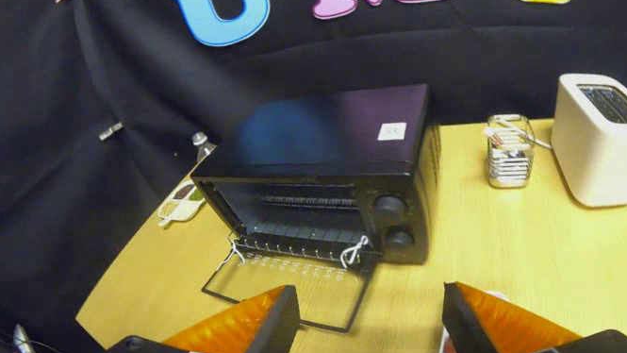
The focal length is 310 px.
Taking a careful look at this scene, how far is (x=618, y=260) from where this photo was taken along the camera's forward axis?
0.235 metres

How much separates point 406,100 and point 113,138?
3.767ft

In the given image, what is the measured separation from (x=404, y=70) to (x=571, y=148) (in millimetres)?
471

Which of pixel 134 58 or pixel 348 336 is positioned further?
pixel 134 58

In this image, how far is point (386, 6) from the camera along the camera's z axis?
60.7 cm

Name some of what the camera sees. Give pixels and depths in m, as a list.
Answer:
- table [568, 257]: 0.288 m

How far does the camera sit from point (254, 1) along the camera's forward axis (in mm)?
685

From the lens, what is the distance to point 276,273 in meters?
0.471

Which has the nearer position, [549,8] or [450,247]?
[450,247]

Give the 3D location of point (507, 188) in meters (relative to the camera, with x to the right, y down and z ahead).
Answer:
(0.312, 0.025, 0.430)

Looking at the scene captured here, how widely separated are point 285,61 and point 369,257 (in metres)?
0.647

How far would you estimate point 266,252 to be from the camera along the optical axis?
1.694ft

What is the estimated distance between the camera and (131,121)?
105.3cm

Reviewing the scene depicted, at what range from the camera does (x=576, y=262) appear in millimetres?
274

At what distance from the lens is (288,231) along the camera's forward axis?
0.493 m

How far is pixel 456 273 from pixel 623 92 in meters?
0.436

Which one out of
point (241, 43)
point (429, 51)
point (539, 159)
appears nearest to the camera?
point (539, 159)

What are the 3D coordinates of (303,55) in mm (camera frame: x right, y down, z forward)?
(-38, -367, 766)
